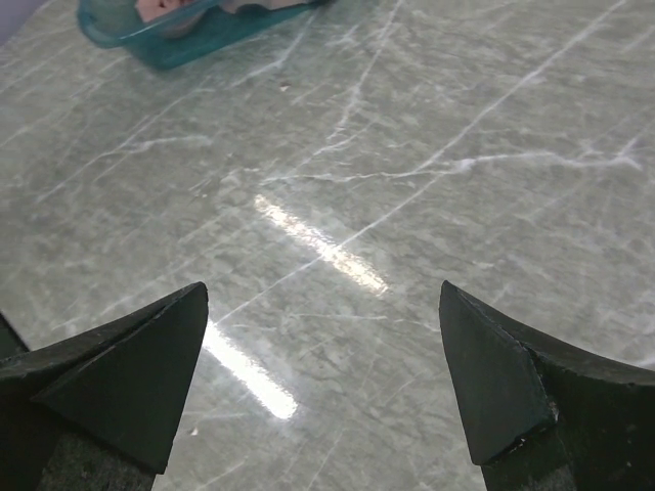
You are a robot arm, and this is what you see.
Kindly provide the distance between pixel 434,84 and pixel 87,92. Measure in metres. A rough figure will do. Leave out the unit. 0.48
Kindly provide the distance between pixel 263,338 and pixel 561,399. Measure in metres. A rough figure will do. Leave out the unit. 0.34
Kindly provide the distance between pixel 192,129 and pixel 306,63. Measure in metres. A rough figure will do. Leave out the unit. 0.16
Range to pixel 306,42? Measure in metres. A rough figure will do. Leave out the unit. 0.49
